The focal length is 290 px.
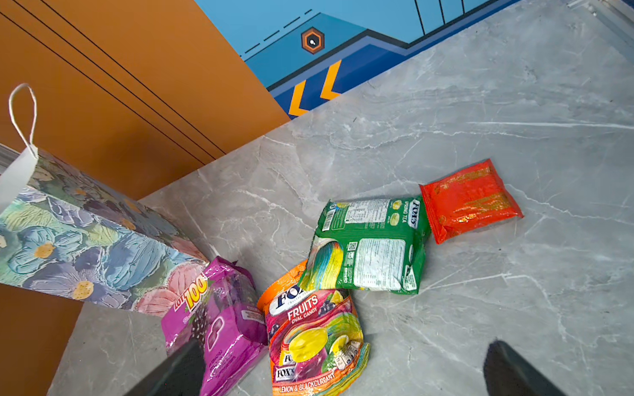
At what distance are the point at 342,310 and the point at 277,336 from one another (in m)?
0.092

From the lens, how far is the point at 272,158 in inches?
24.53

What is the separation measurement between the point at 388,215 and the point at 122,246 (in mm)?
395

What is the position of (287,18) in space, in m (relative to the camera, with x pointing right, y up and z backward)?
(-0.050, 0.299, -0.515)

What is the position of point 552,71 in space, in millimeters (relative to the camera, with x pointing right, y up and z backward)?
(327, 163, -366)

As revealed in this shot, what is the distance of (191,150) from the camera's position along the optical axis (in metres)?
0.757

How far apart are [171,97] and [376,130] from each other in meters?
0.445

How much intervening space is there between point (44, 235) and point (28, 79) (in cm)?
39.1

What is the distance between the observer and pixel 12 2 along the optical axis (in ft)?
1.649

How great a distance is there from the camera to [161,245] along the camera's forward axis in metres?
0.489

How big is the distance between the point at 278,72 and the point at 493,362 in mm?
598

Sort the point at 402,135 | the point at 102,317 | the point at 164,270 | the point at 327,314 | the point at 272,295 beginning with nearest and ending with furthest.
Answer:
1. the point at 327,314
2. the point at 272,295
3. the point at 402,135
4. the point at 164,270
5. the point at 102,317

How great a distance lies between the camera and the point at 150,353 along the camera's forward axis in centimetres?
53.9

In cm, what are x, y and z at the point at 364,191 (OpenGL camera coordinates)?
(7.6, 0.9, -44.7)

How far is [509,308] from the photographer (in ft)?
0.905

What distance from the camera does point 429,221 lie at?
35.1cm

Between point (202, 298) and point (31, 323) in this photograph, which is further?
point (31, 323)

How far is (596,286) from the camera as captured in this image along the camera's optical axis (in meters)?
0.245

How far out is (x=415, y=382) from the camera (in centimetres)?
29.5

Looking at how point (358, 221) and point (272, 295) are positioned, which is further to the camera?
point (272, 295)

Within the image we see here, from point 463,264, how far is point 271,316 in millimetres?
253

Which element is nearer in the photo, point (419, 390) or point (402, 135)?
point (419, 390)

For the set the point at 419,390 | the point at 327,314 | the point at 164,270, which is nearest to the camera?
the point at 419,390
